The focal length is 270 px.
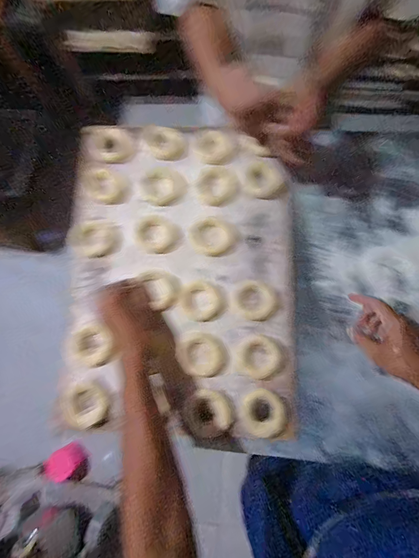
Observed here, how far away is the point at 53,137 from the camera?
0.522m

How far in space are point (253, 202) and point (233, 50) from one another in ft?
0.980

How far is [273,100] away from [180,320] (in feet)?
1.212

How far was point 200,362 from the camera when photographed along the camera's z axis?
0.472 meters

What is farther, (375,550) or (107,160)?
(107,160)

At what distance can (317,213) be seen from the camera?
53.6cm

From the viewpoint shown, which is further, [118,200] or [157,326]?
[118,200]

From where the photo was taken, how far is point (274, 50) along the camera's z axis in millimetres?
506

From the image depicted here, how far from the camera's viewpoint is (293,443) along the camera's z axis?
1.472 feet

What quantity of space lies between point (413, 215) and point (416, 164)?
0.332ft

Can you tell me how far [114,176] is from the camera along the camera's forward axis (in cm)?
56.0

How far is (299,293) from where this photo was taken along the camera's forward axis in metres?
0.503

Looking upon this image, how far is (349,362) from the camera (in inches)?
18.58

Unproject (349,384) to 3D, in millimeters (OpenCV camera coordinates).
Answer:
(244, 184, 472)

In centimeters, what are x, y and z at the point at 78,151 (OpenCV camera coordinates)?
(-26.8, -26.0, 55.1)

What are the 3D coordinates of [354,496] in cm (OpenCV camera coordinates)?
(22.9, 34.4, 42.7)

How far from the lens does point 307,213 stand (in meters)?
0.534

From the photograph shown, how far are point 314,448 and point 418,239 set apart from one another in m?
0.422

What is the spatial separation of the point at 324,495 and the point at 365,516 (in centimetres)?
5.9

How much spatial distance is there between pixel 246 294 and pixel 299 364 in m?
0.153

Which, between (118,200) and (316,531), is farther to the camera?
(118,200)
